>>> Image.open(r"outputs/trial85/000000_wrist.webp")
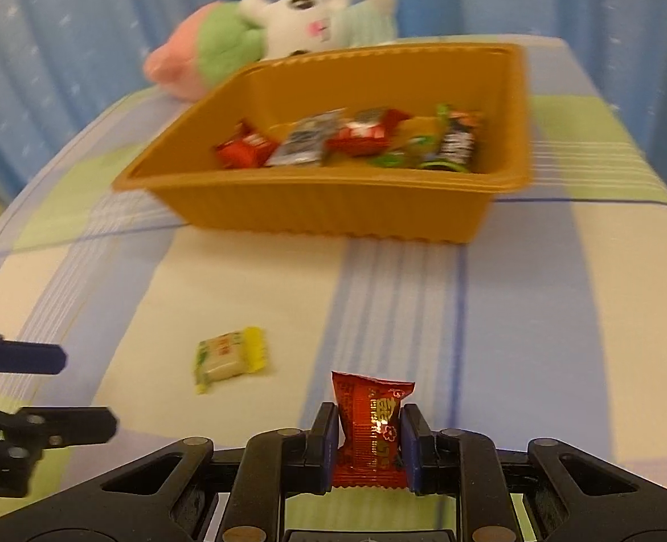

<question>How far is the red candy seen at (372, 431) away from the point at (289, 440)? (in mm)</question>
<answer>About 49 millimetres</answer>
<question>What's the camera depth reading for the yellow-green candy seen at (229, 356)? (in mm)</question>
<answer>About 223 millimetres</answer>
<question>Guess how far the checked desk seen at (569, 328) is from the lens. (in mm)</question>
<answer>About 194 millimetres</answer>
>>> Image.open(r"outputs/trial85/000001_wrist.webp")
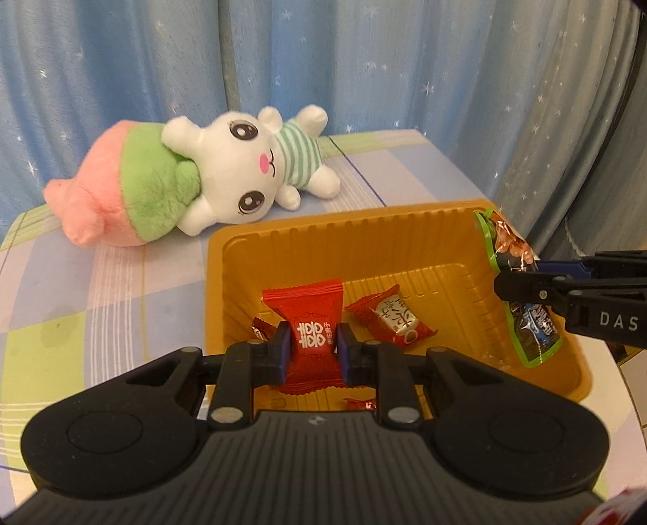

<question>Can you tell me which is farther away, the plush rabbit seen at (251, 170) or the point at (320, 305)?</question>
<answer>The plush rabbit seen at (251, 170)</answer>
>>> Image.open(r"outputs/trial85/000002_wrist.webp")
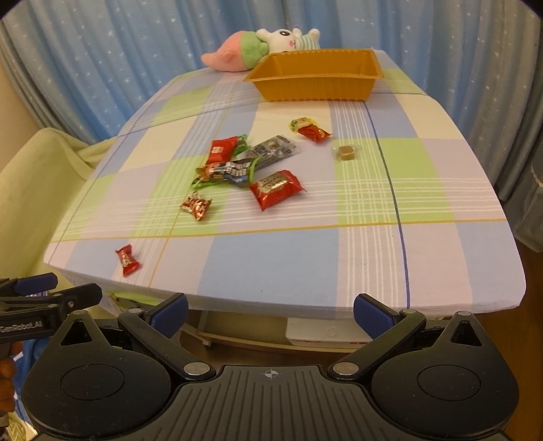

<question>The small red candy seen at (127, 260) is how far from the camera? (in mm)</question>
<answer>About 305 millimetres</answer>
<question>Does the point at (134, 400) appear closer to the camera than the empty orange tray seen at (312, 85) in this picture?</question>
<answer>Yep</answer>
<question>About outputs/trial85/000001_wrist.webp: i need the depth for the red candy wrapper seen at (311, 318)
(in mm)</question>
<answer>About 152 millimetres</answer>
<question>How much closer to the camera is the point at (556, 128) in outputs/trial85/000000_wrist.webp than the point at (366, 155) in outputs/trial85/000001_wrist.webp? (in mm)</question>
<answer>124 millimetres</answer>
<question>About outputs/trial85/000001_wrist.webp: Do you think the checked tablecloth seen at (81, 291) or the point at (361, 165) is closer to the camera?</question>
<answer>The checked tablecloth seen at (81, 291)</answer>
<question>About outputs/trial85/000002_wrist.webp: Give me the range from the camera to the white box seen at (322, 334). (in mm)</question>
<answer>About 659 millimetres</answer>
